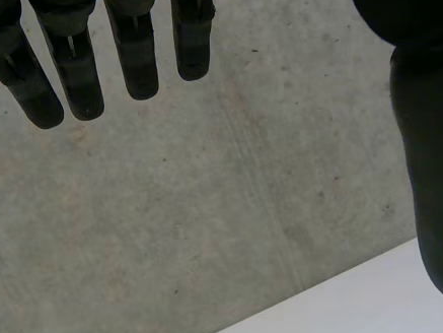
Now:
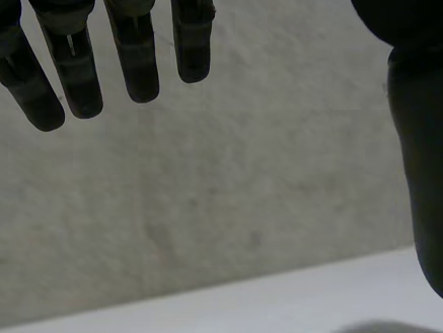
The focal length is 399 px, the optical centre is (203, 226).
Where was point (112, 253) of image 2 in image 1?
[260, 260]
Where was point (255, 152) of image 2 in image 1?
[370, 126]
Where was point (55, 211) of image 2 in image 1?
[205, 240]
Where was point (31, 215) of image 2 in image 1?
[188, 249]
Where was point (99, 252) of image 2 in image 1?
[250, 262]
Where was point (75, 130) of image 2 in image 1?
[202, 166]
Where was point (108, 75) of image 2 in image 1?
[216, 106]
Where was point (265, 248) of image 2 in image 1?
[400, 214]
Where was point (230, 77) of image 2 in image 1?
[327, 61]
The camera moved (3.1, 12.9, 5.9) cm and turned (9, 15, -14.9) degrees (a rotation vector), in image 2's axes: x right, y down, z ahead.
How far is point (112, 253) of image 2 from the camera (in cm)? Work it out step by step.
In image 1: (260, 260)
Lens distortion: small
With the camera's turn undone = (260, 260) rotated by (-9, -15, 14.9) degrees = (137, 324)
Parallax in y = 324 - 253 = 71 px
Pixels from centre = 324 - 226 = 98 px
Depth = (focal length * move down - pixels from centre * move ahead) / parallax = (399 * 12.9 - 98 * 5.9) / 71 = (5147.1 - 578.2) / 71 = 4568.9 / 71 = 64.4 cm
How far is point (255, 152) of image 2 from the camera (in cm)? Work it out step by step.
In image 1: (370, 126)
Lens distortion: small
With the camera's turn undone = (370, 126) rotated by (-9, -15, 14.9) degrees = (266, 224)
Parallax in y = 224 - 152 = 72 px
Pixels from centre = 224 - 226 = -2 px
Depth = (focal length * move down - pixels from centre * move ahead) / parallax = (399 * 12.9 - (-2) * 5.9) / 72 = (5147.1 - (-11.8)) / 72 = 5158.9 / 72 = 71.7 cm
